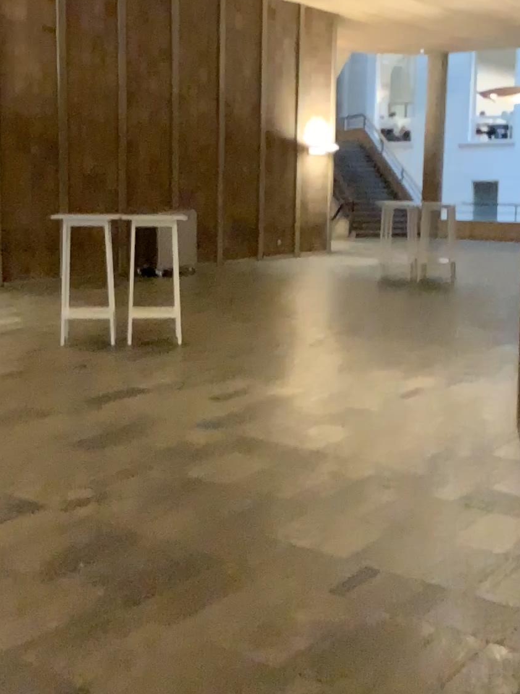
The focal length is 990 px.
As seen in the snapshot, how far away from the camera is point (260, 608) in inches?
143

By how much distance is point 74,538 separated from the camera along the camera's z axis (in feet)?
13.9

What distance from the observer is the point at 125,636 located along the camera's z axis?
11.1 ft

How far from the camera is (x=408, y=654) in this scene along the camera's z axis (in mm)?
3311

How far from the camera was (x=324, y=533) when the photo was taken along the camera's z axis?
172 inches

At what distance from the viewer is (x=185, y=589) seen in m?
3.76

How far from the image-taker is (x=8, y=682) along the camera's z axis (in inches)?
120

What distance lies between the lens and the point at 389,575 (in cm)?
394

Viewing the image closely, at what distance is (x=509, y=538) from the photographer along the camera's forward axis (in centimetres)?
436
